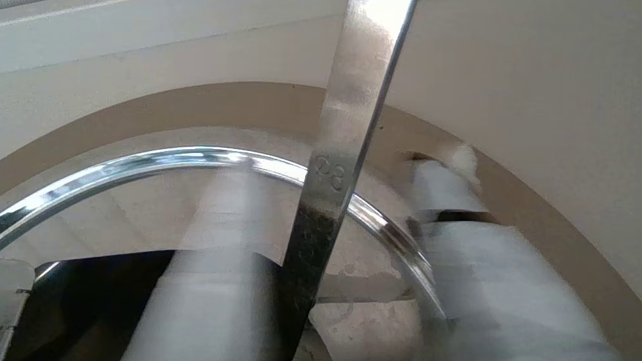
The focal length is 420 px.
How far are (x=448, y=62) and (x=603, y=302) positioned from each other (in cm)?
10.3

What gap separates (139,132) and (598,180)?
0.171m

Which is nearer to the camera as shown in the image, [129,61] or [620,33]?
[620,33]

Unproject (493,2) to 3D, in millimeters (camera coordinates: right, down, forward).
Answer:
(75, -78, 188)

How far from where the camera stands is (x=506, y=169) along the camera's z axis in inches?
5.63

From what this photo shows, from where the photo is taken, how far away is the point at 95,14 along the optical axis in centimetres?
20.0

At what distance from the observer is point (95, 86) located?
204mm

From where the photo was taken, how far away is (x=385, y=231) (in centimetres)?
13.5

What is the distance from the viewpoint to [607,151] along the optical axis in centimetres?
14.3

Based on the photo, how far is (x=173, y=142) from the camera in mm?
168

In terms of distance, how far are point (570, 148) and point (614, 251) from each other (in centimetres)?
3.8

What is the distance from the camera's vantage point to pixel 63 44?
8.31 inches

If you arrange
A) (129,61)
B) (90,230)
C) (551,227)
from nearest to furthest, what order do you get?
1. (551,227)
2. (90,230)
3. (129,61)

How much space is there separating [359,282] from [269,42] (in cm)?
12.4

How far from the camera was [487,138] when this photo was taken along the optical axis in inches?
6.05

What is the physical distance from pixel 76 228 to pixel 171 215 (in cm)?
4.1

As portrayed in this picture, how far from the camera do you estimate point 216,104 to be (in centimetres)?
17.8

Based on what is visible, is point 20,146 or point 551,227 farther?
point 20,146

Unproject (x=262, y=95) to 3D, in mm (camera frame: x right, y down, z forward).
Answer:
(-25, -35, 176)

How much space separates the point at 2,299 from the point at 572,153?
7.96 inches

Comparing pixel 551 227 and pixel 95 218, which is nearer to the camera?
pixel 551 227

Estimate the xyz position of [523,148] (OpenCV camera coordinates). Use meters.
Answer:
(0.070, -0.011, 0.149)

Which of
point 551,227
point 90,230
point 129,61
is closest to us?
point 551,227
